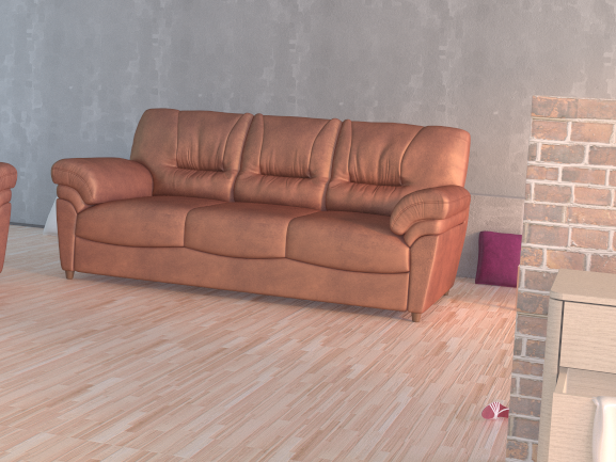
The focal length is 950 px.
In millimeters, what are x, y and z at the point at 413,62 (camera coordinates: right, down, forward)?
(704, -1123, 6232)

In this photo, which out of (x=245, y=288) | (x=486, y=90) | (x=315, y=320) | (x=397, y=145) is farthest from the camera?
(x=486, y=90)

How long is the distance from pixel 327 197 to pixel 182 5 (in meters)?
2.24

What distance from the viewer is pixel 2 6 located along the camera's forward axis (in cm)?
717

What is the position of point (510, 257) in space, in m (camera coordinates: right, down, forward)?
(1.25, 0.16, 5.83)

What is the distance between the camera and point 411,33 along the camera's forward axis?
6.22 meters

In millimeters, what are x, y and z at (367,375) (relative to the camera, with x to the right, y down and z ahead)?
(228, 544, 3630)

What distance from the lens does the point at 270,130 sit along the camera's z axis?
5550 millimetres

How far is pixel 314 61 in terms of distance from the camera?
645 cm

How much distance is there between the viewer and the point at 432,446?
9.44 feet

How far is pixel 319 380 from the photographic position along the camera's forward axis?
3.52m

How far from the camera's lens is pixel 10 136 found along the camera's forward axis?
7256 mm

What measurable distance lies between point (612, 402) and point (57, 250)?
490 cm

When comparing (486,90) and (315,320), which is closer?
(315,320)

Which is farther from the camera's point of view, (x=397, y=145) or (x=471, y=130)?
(x=471, y=130)

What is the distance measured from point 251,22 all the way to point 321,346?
127 inches

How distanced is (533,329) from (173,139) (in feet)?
11.6

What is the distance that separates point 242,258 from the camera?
4.87 meters

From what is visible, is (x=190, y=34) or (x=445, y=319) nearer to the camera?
(x=445, y=319)

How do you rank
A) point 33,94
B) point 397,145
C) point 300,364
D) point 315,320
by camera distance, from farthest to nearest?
1. point 33,94
2. point 397,145
3. point 315,320
4. point 300,364

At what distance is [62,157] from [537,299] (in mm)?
5267

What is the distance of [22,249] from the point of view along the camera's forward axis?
20.2ft

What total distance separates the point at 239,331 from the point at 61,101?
3547mm
